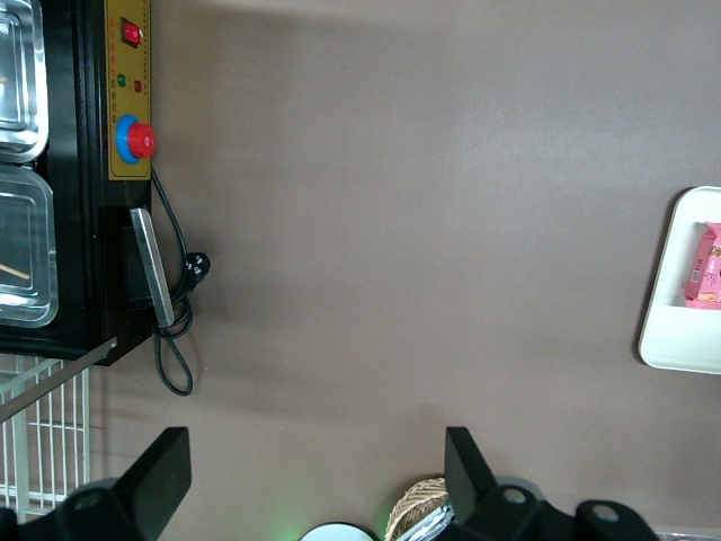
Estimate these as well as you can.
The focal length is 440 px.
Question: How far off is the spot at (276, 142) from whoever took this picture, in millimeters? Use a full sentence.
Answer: The estimated depth of the spot at (276, 142) from the camera is 589 mm.

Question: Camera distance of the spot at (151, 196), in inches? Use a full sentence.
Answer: From where the picture was taken, the spot at (151, 196) is about 23.8 in away.

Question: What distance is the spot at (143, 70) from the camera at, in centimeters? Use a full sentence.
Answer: From where the picture was taken, the spot at (143, 70) is about 54.7 cm away.

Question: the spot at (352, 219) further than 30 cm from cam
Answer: Yes

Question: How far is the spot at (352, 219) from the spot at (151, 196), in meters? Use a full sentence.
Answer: The direct distance between the spot at (352, 219) and the spot at (151, 196) works out to 0.281 m.

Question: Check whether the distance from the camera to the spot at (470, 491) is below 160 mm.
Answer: Yes

